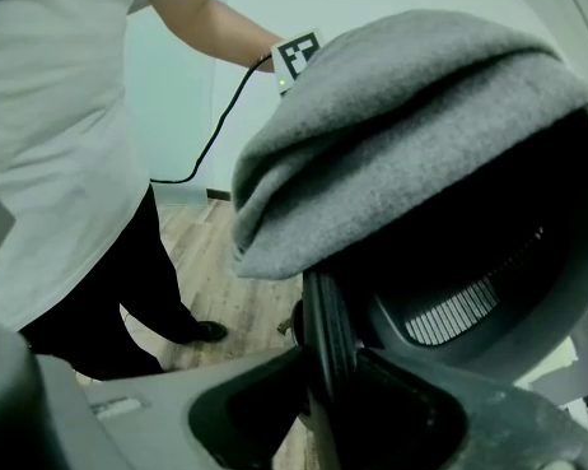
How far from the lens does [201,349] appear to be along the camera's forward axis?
3.173 feet

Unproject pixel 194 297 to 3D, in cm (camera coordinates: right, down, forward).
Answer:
(-66.2, 39.3, 118.3)

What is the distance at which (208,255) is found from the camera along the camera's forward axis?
4.687 feet

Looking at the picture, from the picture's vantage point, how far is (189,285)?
123.4 cm

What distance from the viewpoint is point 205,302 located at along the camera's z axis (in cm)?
117.0

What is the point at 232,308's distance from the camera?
1164 millimetres

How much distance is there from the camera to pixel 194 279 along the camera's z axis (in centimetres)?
127.0

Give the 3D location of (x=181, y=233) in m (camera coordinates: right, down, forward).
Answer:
(-0.939, -0.020, 1.540)

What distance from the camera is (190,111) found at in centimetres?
136.4

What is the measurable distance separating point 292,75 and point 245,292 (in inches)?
48.60

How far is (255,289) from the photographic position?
127.9cm

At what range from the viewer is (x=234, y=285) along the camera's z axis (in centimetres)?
128.1

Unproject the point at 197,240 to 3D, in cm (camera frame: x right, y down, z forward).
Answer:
(-77.7, 3.4, 151.9)

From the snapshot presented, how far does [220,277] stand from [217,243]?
31.2 centimetres
